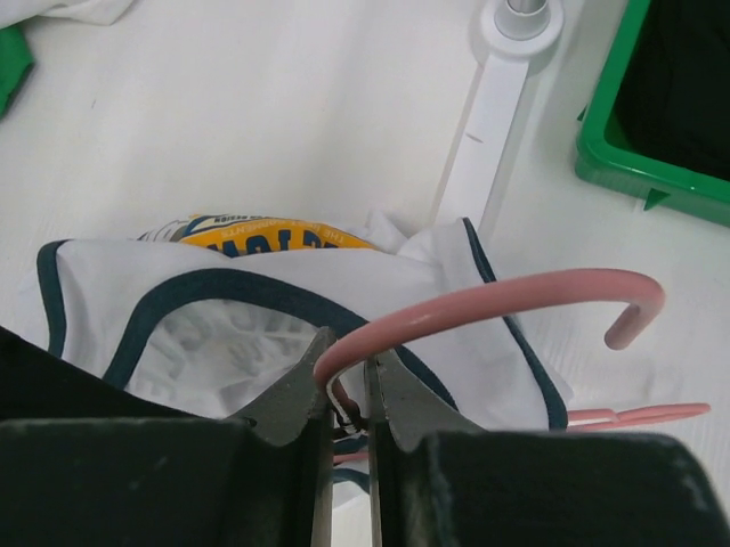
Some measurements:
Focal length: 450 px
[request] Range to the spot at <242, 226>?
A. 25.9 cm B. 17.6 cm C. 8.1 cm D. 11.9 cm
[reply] A. 25.9 cm
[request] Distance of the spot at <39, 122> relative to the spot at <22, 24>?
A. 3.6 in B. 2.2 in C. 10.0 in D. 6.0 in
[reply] A. 3.6 in
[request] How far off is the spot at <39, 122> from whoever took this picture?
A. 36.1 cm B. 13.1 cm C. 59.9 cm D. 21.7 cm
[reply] A. 36.1 cm
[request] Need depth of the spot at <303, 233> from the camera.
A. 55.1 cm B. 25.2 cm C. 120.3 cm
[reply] B. 25.2 cm
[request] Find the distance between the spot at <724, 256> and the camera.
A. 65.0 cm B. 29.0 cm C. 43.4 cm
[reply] B. 29.0 cm
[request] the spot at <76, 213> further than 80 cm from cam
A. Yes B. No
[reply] B. No
